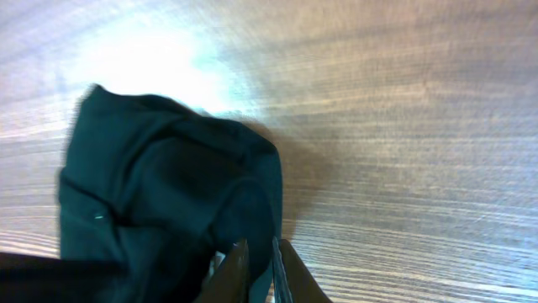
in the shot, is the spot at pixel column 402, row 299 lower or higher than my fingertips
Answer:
lower
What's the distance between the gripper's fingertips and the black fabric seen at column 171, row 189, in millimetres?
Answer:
around 131 millimetres
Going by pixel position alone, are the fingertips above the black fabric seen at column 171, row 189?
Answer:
no
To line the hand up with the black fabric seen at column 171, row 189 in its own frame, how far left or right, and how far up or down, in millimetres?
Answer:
72 millimetres left, then 40 millimetres down
